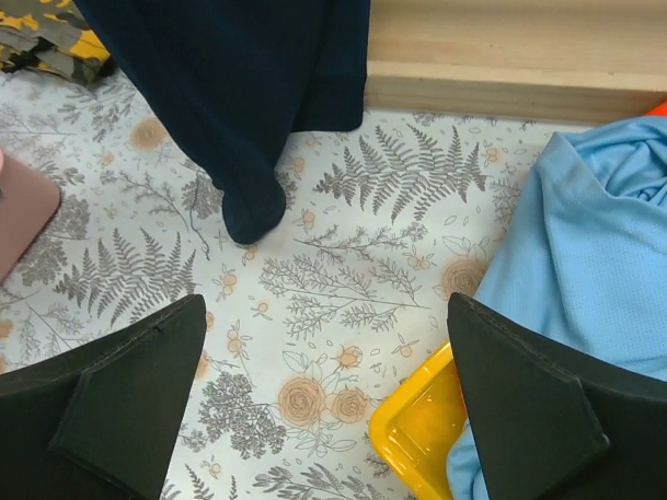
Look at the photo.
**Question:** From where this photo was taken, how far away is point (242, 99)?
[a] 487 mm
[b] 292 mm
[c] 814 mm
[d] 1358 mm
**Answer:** b

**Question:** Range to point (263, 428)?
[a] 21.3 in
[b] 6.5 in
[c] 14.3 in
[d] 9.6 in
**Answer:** c

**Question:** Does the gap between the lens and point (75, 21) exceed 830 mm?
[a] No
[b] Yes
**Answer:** a

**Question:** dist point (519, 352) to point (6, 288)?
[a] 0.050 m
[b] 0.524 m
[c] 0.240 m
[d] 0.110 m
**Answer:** b

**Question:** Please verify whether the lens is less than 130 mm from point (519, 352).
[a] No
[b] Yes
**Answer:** b

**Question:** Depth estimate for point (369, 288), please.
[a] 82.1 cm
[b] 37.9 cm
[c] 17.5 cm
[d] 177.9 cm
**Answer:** b

